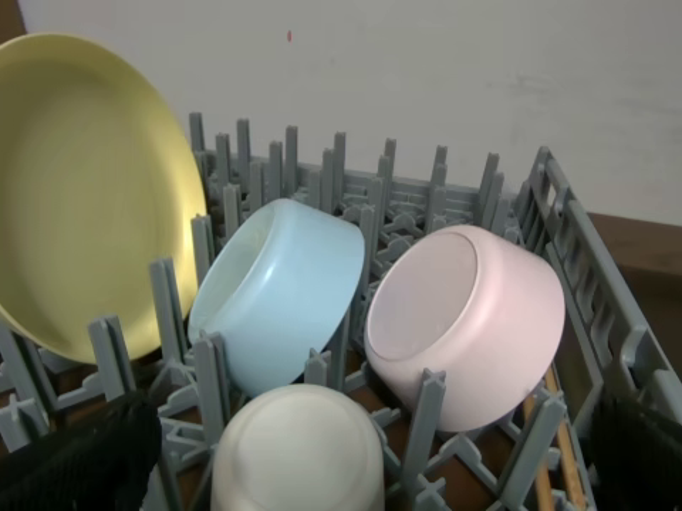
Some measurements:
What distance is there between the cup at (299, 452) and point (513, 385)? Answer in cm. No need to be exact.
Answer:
about 11 cm
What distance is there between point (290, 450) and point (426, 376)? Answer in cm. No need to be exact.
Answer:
about 8 cm
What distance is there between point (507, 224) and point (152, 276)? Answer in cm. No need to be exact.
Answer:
about 38 cm
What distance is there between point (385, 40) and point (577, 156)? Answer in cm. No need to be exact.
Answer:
about 27 cm
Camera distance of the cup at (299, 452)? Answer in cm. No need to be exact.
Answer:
about 15 cm
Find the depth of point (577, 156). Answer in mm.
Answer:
about 540 mm
